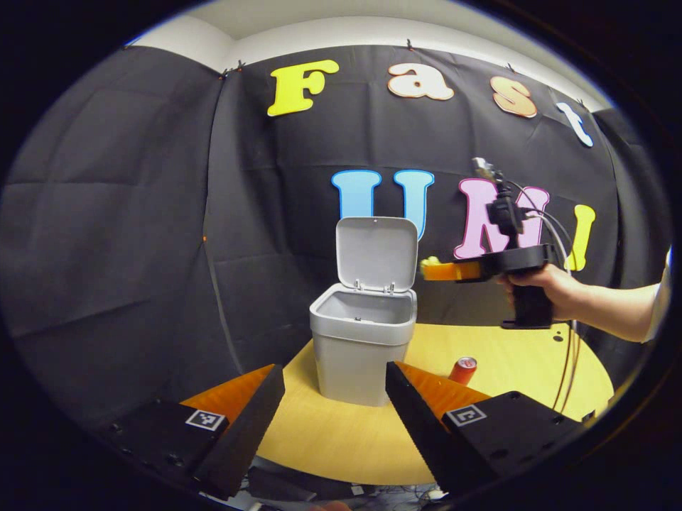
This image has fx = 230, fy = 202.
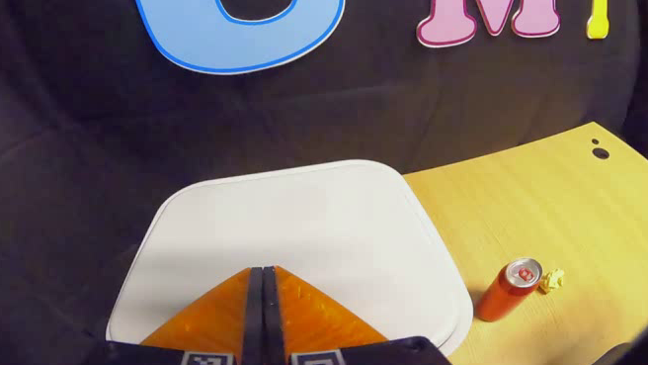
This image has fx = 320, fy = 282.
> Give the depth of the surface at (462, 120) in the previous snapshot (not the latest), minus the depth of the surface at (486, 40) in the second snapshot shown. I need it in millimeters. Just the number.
104
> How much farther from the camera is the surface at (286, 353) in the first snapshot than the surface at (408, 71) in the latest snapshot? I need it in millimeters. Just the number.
472
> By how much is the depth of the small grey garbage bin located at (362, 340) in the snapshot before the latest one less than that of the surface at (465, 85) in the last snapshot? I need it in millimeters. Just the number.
138
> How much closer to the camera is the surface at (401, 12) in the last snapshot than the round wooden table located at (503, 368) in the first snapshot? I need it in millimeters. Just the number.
105
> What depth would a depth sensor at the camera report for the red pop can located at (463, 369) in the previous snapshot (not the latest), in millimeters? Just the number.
435
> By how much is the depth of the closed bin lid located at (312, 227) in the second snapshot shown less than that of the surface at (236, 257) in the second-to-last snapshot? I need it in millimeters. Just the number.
548
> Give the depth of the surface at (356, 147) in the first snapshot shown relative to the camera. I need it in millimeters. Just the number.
670
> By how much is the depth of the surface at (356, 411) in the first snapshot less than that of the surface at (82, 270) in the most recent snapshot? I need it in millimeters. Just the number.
80
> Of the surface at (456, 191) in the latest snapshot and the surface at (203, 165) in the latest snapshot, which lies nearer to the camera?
surface at (203, 165) in the latest snapshot
